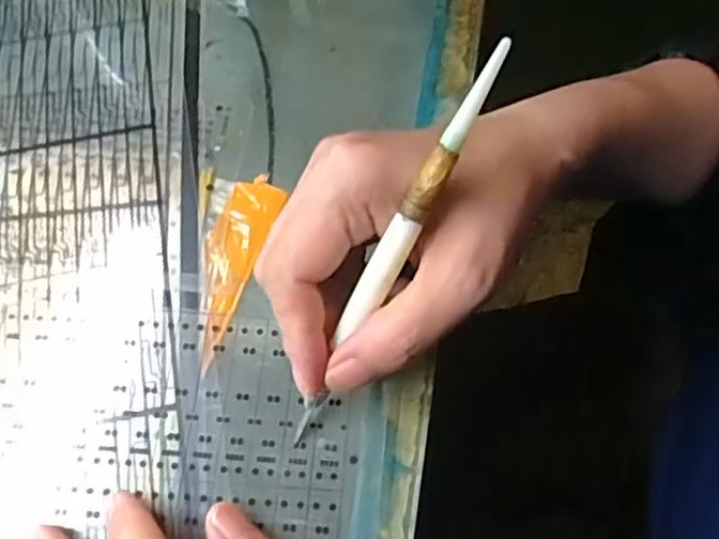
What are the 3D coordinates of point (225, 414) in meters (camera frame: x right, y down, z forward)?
(-0.048, 0.052, 0.266)

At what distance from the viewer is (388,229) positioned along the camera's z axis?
0.759ft

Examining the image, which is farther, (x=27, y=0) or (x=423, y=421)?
(x=27, y=0)

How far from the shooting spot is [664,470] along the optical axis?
0.420m

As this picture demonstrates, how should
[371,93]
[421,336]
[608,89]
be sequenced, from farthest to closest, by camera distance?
[371,93] > [608,89] > [421,336]

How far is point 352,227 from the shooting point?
0.232 m

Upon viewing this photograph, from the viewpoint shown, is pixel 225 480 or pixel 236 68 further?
pixel 236 68

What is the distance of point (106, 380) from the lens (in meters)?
0.272

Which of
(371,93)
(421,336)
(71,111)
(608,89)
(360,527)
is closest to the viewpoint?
(421,336)

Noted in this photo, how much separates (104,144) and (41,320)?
3.11 inches

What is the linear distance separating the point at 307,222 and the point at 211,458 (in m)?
0.094

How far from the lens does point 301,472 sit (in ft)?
0.847

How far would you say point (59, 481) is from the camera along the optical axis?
0.260 meters

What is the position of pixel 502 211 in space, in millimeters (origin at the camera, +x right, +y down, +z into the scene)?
(47, -19, 236)

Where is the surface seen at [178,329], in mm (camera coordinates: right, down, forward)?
(-68, 22, 278)

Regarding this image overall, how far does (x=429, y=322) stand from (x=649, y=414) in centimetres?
26.8

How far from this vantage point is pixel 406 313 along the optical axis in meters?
0.231

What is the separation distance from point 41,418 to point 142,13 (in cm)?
19.0

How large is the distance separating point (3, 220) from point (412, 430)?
18.4cm

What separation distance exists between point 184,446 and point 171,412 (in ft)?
0.043

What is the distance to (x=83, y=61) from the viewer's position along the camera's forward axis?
33.3 cm

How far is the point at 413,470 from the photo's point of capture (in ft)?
0.855

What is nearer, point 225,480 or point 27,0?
point 225,480
